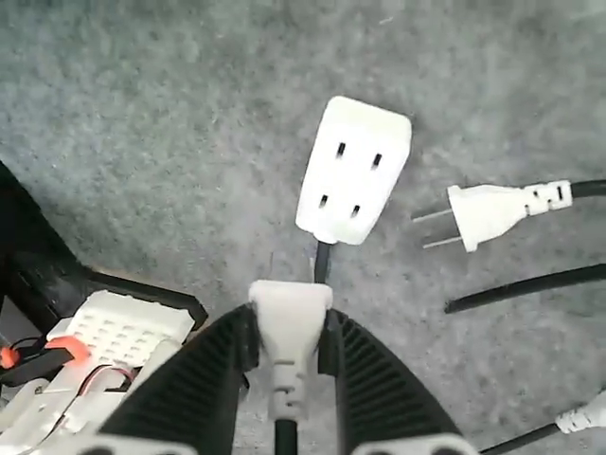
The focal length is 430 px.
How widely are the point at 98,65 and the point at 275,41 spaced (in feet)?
0.240

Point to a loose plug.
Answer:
[488, 213]

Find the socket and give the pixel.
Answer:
(356, 168)

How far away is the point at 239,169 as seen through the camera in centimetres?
18.8

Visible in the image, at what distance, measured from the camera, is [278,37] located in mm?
154

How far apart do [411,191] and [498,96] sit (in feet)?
0.160

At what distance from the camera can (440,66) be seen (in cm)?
15.1

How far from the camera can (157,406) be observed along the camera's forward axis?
0.083m

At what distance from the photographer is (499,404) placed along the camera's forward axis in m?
0.253

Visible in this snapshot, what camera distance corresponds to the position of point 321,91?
0.162 meters

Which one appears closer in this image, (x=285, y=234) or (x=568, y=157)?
(x=568, y=157)

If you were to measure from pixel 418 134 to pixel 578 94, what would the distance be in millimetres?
55

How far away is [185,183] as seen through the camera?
0.196 metres

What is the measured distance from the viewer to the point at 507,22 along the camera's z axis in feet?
0.458

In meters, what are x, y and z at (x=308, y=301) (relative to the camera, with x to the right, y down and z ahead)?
(-0.001, 0.022, 0.126)

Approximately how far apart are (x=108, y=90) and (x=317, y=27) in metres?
0.090

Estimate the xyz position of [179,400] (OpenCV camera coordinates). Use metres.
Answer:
(-0.027, 0.034, 0.086)

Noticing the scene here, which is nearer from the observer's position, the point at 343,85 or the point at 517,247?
the point at 343,85
